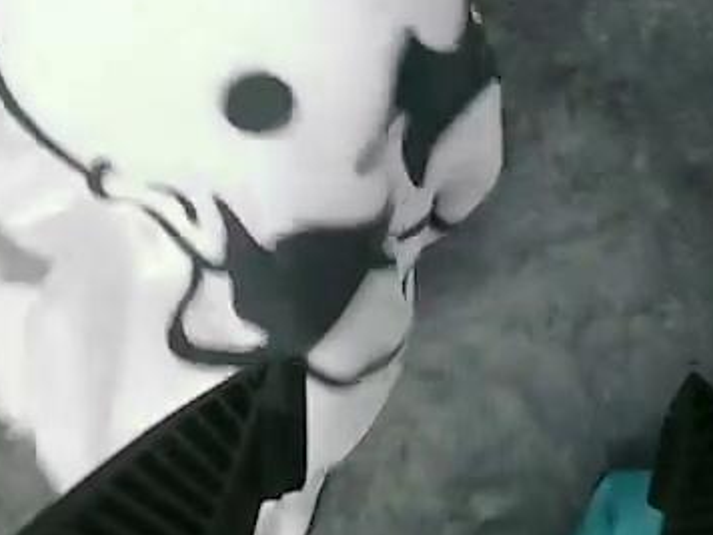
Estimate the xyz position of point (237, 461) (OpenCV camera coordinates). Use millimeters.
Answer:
(-14, 23, 107)

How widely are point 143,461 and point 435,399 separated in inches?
5.07

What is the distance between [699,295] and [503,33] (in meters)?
0.080

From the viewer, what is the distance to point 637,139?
0.210 meters

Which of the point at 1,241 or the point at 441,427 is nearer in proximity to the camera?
the point at 1,241

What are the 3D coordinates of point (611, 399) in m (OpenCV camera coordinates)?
(0.063, 0.033, 0.224)

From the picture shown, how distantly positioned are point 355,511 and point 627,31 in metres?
0.134

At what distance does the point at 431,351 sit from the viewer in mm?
221

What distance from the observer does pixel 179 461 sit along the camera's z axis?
105 mm

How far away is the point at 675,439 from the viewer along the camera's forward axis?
11.2 cm

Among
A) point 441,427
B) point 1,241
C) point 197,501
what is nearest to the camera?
point 197,501

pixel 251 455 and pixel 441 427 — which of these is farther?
pixel 441 427

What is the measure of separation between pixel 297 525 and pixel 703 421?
0.133m

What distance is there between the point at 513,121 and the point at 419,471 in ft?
0.295

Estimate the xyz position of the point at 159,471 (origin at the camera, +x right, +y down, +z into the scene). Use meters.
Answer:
(-0.022, 0.023, 0.102)

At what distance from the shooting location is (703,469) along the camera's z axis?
10.5 cm

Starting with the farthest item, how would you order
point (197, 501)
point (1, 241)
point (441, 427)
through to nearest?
point (441, 427) > point (1, 241) > point (197, 501)

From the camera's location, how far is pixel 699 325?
0.221 metres

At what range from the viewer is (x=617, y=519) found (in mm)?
203

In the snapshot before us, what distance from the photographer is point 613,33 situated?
205 mm

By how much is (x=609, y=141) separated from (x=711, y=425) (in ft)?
0.363

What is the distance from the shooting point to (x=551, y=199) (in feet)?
0.699

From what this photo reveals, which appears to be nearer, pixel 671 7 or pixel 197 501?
pixel 197 501
